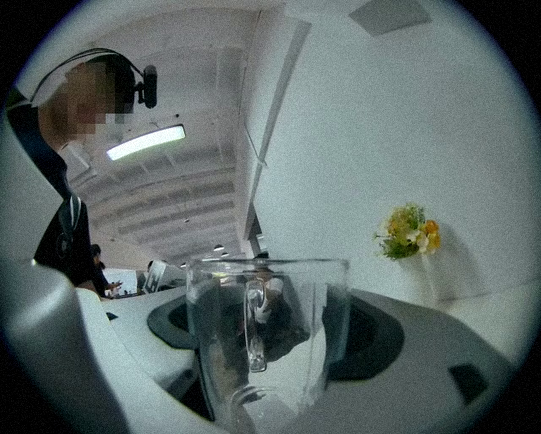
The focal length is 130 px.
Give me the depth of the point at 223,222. 5.448 m.
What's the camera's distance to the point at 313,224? 0.825 m.
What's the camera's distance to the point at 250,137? 1.425 m.
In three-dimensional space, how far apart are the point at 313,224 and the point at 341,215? 0.258 m.
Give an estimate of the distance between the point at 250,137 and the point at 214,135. 1.179 m.
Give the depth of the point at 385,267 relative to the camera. 0.391 m.
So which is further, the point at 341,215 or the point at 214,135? The point at 214,135.
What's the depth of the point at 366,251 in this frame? 0.479 m.
